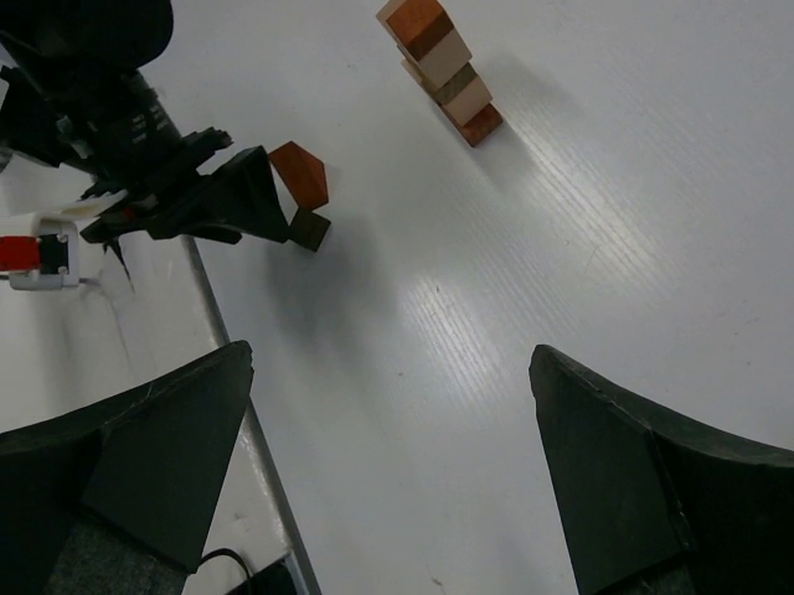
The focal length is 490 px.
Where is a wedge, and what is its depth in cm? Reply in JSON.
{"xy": [300, 174], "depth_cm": 41.8}
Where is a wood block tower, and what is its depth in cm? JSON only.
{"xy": [442, 65], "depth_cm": 30.1}
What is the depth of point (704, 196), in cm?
28.2
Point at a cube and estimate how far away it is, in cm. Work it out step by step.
Position in the image: (310, 228)
Opposite edges: (300, 244), (315, 213)
Apparent span = sqrt((315 - 300)^2 + (244 - 213)^2) = 34 px
True span: about 3.0 cm
Depth = focal length * true span / apparent span = 490 * 3.0 / 34 = 43.2 cm
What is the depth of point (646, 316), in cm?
28.4
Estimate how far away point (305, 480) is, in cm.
37.9
